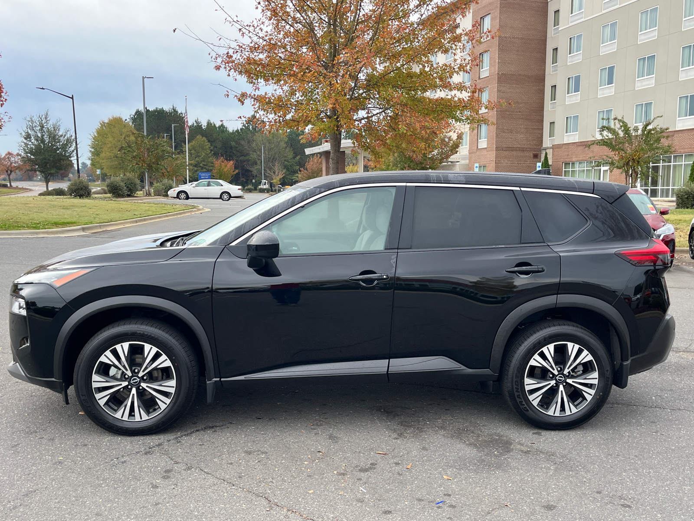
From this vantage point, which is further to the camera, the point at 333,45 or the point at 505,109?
the point at 505,109

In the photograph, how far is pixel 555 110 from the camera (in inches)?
2053

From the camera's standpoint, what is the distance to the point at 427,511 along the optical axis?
3010 mm

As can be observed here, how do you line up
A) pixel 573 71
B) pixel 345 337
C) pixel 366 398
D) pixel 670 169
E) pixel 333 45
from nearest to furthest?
pixel 345 337
pixel 366 398
pixel 333 45
pixel 670 169
pixel 573 71

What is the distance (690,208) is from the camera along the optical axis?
2808cm

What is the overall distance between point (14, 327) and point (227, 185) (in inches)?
1637

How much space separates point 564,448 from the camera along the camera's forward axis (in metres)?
3.81

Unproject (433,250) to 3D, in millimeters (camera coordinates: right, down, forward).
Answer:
(586, -69, 3990)

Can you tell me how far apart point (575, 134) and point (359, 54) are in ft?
129

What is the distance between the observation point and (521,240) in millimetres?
4090

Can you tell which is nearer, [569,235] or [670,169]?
[569,235]

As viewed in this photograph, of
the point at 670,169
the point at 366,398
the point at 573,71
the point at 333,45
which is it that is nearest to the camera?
the point at 366,398

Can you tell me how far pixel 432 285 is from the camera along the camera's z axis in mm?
3910

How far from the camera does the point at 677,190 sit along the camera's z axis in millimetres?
28859

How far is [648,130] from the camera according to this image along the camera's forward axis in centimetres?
3162

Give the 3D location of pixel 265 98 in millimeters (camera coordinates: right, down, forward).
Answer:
(-2281, -4532, 16438)

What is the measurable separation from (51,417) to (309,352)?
1966mm

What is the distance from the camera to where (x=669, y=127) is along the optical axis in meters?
36.8

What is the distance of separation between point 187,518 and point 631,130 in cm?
3886

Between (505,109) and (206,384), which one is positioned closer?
(206,384)

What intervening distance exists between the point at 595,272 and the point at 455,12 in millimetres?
14464

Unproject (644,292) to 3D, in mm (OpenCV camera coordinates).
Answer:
(2070, 225, 4074)

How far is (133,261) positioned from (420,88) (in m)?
14.1
